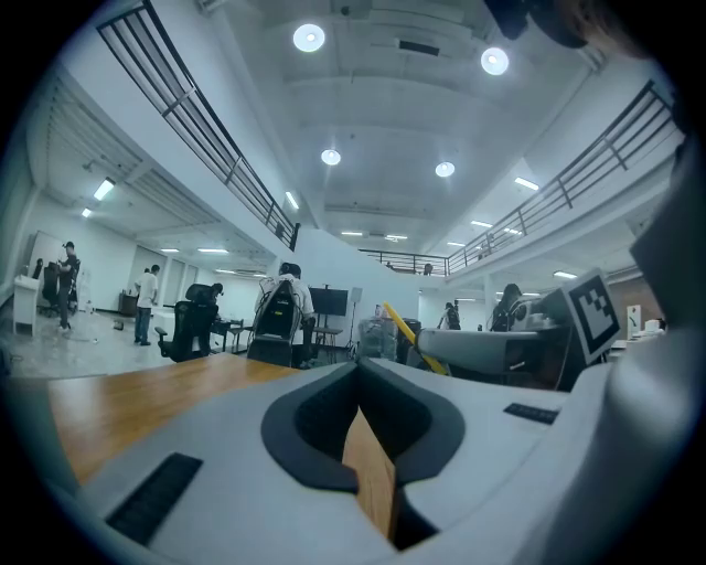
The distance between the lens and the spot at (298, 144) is 3.39m.
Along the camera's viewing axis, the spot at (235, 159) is 1.98m out.
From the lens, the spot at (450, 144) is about 3.03m away.
